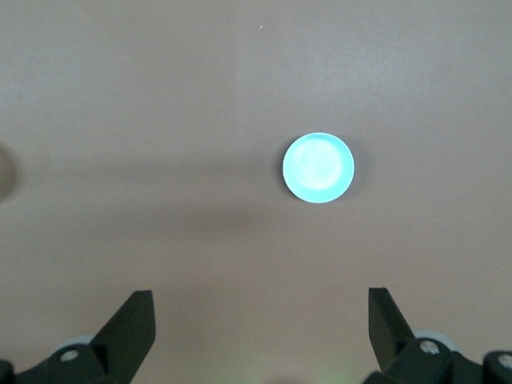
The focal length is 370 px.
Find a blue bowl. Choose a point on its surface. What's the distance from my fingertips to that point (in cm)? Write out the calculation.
Where the fingertips would meet: pixel (261, 295), depth ≈ 16.4 cm
Blue bowl: pixel (318, 168), depth ≈ 63.6 cm
Ahead = object depth − fingertip depth = 63.6 − 16.4 = 47.2 cm
Right of the fingertips ≈ 6.8 cm
Down from the fingertips ≈ -5.0 cm
Straight-line distance = √(ahead² + right² + down²) = √(47.2² + 6.8² + (-5.0)²) = 47.9 cm
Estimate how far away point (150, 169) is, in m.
0.65
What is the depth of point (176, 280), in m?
0.68
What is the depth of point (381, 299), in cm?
13.6
